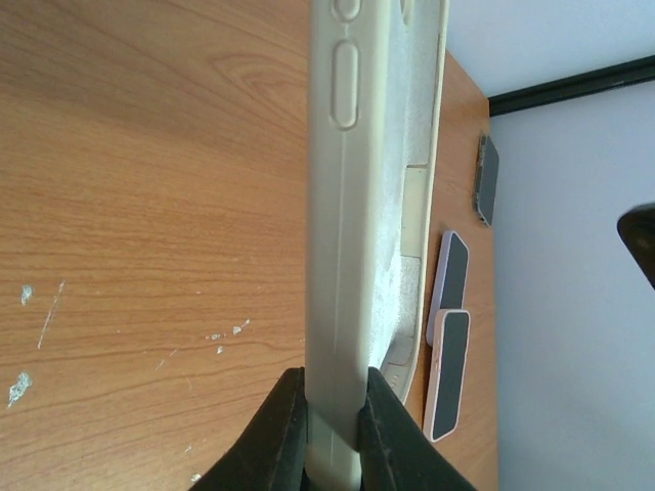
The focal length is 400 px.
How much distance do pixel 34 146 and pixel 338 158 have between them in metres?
0.167

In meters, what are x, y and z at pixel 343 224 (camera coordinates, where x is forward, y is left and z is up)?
(0.069, -0.003, 0.004)

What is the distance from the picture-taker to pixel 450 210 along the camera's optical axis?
1.807ft

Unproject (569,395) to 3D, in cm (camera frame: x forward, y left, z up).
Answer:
(66.2, -41.0, -24.8)

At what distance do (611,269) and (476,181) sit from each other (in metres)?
0.261

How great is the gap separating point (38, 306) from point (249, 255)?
0.397 feet

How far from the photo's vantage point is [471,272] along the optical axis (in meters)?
0.605

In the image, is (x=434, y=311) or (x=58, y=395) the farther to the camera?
(x=434, y=311)

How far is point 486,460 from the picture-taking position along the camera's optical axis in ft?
2.059

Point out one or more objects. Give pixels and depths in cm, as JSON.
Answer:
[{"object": "pale phone case", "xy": [348, 205], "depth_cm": 6.8}]

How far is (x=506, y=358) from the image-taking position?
2.374ft

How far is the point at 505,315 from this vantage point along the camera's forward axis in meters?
0.730

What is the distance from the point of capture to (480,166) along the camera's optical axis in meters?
0.643

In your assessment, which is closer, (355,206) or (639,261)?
(355,206)

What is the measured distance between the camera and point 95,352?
18.7 cm

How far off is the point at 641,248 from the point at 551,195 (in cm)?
59.7

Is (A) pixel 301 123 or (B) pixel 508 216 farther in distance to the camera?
(B) pixel 508 216

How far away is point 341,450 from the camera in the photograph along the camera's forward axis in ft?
0.259
